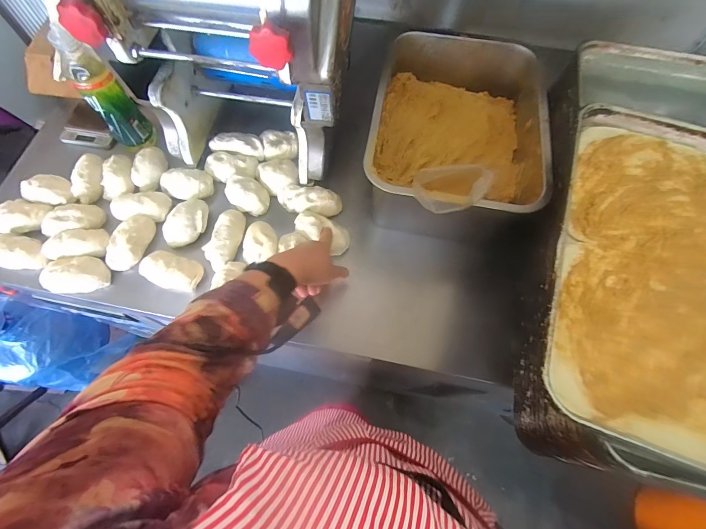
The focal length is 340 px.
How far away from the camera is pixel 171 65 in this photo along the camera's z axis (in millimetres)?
505

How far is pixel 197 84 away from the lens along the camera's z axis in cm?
58.5

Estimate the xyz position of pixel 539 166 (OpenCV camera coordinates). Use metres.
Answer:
(0.267, -0.141, 0.507)

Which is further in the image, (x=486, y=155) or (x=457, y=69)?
(x=457, y=69)

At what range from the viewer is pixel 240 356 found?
34.6 centimetres

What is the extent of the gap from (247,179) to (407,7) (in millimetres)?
588

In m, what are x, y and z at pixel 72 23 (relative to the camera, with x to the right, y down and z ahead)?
(-0.299, -0.256, 0.347)

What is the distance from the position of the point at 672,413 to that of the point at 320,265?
1.268 ft

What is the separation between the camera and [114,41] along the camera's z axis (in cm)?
40.2

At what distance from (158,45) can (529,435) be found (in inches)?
29.28

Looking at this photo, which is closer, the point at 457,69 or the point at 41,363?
the point at 457,69

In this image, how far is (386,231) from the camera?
0.610m

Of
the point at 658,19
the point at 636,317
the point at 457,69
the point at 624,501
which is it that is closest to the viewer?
the point at 636,317

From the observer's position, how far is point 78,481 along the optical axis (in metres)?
0.169

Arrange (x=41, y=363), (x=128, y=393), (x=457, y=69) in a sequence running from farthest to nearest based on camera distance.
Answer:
(x=41, y=363) → (x=457, y=69) → (x=128, y=393)

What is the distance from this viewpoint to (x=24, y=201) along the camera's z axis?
58.0 centimetres

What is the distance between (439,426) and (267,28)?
4.108 ft

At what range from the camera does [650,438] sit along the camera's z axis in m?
0.332

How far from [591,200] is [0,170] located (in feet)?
3.464

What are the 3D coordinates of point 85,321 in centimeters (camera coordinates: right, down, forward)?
(-80.3, 17.1, 99.5)

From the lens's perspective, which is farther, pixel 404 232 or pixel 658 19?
pixel 658 19

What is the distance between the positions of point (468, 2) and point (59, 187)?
3.160 ft

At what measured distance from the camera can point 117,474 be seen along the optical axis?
0.180m
